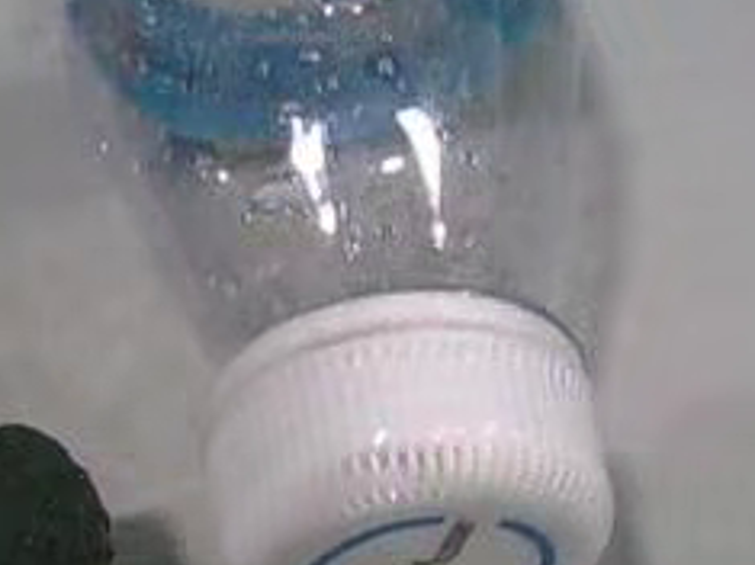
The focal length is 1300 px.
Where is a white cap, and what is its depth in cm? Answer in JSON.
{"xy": [409, 483], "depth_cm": 8.9}
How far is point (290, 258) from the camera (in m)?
0.110
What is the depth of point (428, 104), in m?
0.114
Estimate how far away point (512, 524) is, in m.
0.092
